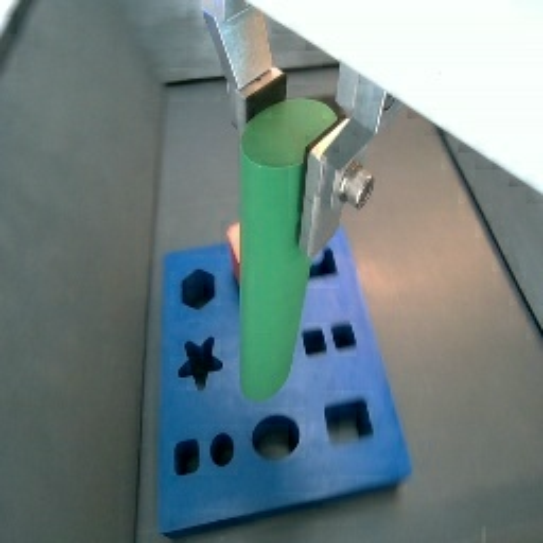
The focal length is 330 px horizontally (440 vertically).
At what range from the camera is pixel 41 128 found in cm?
39.8

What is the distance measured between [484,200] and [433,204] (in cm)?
7.2

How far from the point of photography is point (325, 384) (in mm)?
335

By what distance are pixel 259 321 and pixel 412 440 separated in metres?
0.269

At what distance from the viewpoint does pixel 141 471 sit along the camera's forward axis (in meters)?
0.345

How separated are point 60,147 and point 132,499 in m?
0.324

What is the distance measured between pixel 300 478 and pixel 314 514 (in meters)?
0.054

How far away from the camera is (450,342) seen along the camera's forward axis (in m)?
0.406

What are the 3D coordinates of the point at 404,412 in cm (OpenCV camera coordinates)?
(15.6, 11.7, 37.0)

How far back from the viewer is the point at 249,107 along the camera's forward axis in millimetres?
131

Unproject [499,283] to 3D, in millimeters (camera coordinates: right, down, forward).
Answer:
(315, 9, 443)

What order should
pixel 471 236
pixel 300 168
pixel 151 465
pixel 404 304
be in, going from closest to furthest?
pixel 300 168
pixel 151 465
pixel 404 304
pixel 471 236

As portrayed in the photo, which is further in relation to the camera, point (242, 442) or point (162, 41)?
point (162, 41)

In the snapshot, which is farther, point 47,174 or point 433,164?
point 433,164

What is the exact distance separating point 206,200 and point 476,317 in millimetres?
395

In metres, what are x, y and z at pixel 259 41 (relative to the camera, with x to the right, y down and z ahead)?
(-0.002, -0.066, 0.125)

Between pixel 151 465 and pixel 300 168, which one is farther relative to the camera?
pixel 151 465

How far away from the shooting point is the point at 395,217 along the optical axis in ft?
1.630

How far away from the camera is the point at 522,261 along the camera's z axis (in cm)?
44.1

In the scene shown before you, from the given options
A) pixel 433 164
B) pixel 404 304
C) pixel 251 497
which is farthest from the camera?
pixel 433 164

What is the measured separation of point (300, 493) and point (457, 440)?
0.617 ft

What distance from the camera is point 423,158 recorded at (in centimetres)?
55.3

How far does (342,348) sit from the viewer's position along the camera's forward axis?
1.264 feet
